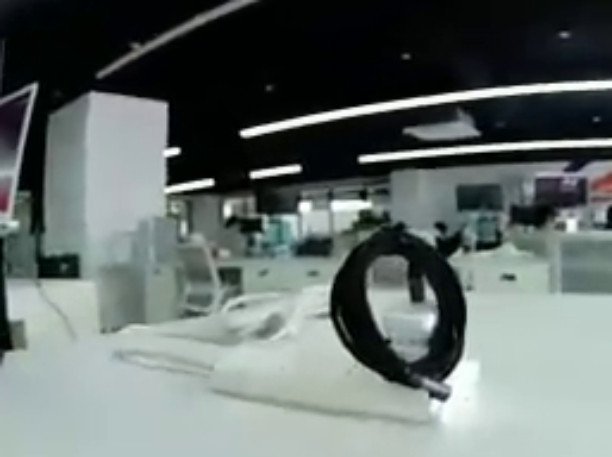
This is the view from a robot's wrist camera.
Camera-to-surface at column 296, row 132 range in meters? 5.44 m
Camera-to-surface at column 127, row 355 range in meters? 0.56 m
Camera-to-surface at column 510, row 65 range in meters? 4.25 m
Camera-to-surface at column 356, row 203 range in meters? 5.20 m
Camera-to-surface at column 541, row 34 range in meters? 3.64 m
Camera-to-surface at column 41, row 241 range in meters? 5.04 m
